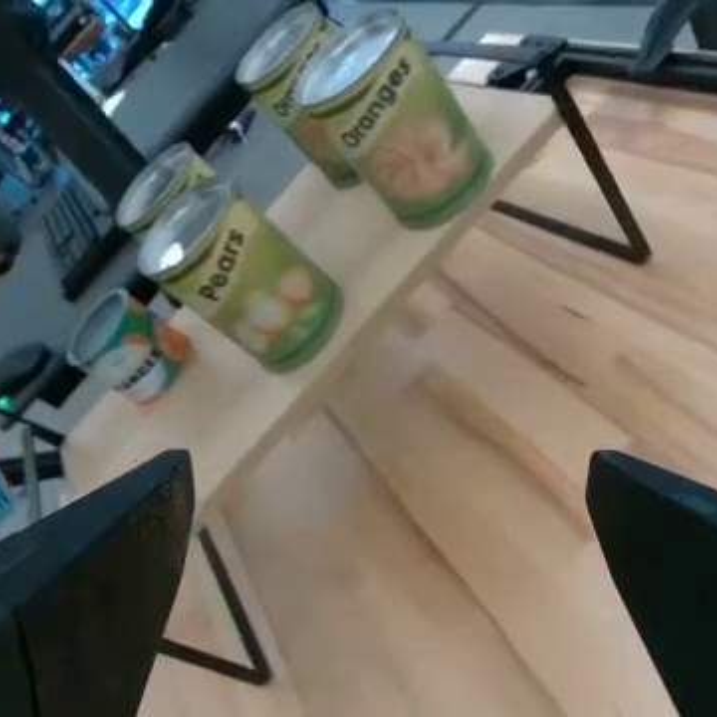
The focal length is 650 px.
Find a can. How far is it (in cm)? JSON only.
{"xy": [373, 88], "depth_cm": 31.0}
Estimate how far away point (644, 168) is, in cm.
50.1
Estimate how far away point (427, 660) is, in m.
0.393
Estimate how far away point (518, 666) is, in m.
0.358
